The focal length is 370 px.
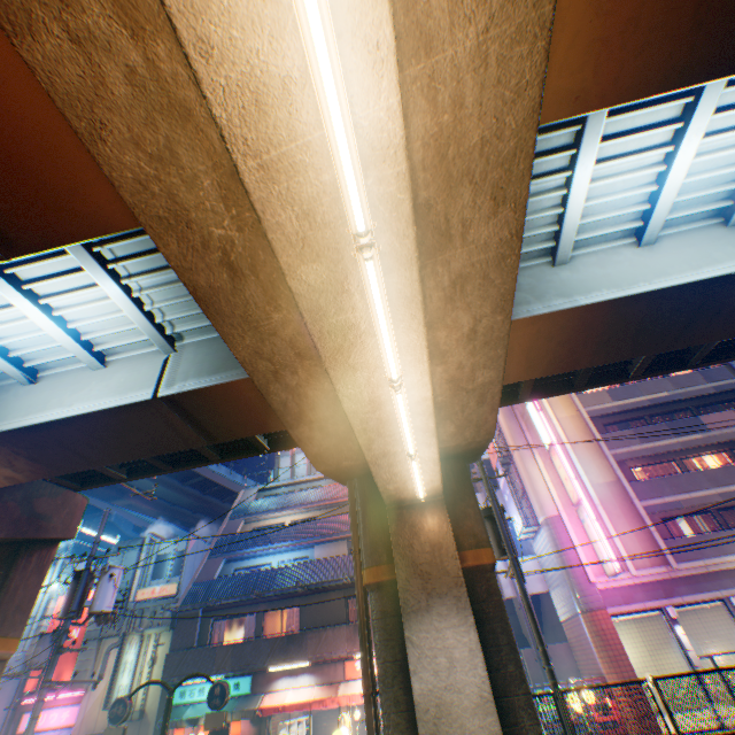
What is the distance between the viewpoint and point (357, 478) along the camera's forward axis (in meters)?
10.7

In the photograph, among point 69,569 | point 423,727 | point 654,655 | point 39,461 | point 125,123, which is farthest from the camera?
point 69,569

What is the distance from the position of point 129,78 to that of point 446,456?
951cm

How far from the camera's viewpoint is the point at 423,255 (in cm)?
480

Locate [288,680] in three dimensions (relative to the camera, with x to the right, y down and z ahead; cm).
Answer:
(-399, 1589, 1866)

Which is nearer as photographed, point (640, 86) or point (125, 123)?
point (125, 123)

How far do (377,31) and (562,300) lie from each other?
593 centimetres

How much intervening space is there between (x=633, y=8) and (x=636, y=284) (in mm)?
4528

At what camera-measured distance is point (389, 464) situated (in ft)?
25.8

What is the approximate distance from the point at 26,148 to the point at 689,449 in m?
31.2

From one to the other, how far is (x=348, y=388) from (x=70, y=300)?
628 cm

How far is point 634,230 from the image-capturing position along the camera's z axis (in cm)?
774

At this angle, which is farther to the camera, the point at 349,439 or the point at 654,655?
the point at 654,655

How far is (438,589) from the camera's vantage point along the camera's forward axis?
325 inches

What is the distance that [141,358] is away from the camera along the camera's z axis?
27.9 feet

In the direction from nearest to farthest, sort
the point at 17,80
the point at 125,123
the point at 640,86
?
the point at 125,123, the point at 17,80, the point at 640,86

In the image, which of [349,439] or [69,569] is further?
[69,569]

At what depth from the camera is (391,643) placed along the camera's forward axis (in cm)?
812

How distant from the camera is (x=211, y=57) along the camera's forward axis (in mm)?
2650

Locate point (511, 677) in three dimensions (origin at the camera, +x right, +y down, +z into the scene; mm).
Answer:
(2909, 6247, 7418)

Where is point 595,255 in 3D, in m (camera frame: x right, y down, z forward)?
(4.81, -2.36, 7.75)

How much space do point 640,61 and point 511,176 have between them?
6.47 ft

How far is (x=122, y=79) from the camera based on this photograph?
3160 mm
